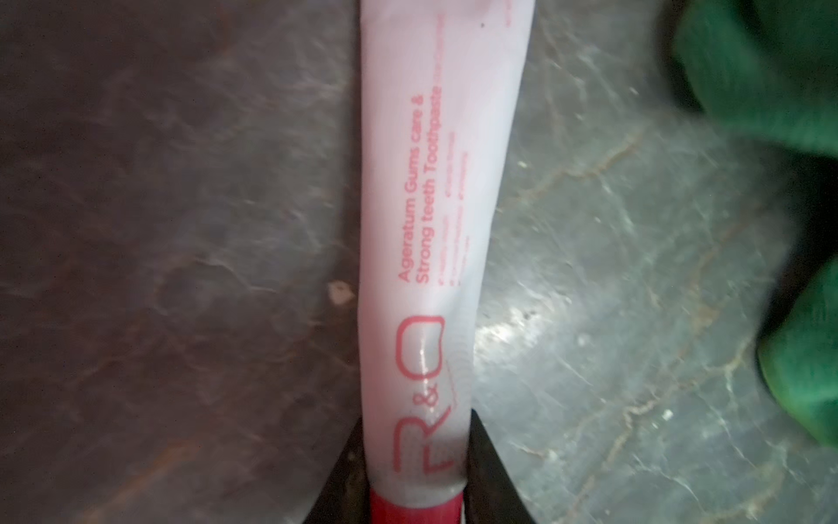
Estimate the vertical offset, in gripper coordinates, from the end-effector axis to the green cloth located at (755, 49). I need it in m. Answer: 0.100 metres up
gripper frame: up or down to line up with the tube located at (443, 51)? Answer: up
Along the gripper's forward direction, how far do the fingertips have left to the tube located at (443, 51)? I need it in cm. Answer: 3.5 centimetres
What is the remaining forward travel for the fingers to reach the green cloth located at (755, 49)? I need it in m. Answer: 0.038 metres
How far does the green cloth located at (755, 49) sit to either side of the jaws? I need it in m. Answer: 0.097 metres right
